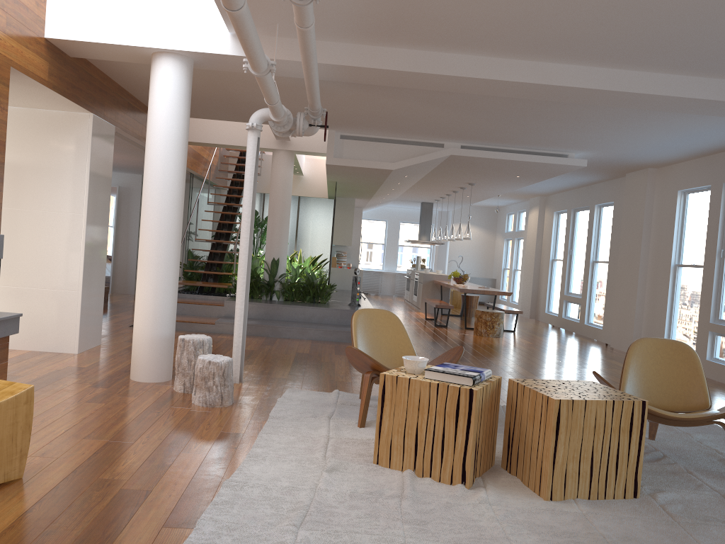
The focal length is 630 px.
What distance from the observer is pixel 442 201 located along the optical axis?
14913 mm

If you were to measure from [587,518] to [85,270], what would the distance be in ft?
16.2

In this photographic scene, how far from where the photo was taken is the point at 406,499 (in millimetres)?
2973

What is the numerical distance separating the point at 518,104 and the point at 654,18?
2.07 metres

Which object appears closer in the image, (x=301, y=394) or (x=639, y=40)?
(x=639, y=40)

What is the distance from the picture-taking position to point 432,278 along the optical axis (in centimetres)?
1330

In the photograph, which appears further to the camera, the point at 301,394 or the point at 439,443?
the point at 301,394

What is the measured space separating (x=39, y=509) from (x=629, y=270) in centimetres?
870

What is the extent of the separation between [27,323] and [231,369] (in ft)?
8.55

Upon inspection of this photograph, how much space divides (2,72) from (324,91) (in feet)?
9.25

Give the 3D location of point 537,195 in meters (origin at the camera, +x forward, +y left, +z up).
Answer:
(13.62, -3.80, 1.67)

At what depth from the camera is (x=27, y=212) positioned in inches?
232

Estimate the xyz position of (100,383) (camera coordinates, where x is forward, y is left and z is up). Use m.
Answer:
(4.87, 2.03, -0.86)

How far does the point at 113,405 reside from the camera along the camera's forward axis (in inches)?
168

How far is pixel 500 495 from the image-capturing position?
10.3 feet

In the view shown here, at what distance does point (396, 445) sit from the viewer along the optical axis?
3.39 meters

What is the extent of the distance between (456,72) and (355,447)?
301 centimetres

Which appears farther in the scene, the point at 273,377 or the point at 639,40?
the point at 273,377

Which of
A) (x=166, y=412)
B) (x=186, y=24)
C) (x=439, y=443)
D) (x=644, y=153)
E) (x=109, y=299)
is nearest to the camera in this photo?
(x=439, y=443)

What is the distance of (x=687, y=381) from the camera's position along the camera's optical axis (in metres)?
4.17

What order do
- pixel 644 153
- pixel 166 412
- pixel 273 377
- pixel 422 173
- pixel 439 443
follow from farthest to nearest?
pixel 422 173
pixel 644 153
pixel 273 377
pixel 166 412
pixel 439 443

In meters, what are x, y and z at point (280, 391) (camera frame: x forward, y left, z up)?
(5.08, 0.67, -0.96)

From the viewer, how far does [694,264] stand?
26.7ft
